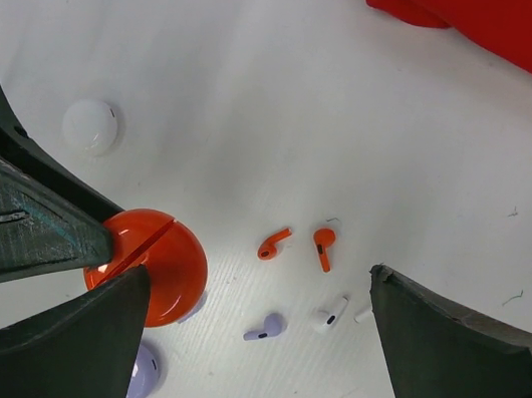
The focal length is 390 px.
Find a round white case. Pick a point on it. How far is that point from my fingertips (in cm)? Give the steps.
Where the fingertips would meet: at (259, 273), depth: about 14.9 cm
Round white case: at (90, 125), depth: about 33.1 cm
Forward = object depth - fingertip depth = 33.1 - 14.9 = 18.2 cm
Right of the fingertips: about -14.5 cm
Down from the fingertips: about -10.4 cm
Distance = sqrt(forward^2 + right^2 + down^2) = sqrt(18.2^2 + (-14.5)^2 + (-10.4)^2) = 25.5 cm
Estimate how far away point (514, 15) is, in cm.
23.3
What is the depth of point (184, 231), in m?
0.16
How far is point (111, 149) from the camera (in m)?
0.34
